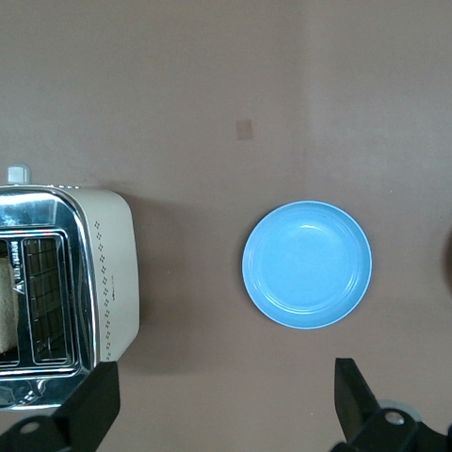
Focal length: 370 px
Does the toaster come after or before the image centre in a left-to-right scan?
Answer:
Before
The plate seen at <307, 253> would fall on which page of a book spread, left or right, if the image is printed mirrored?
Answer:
Left
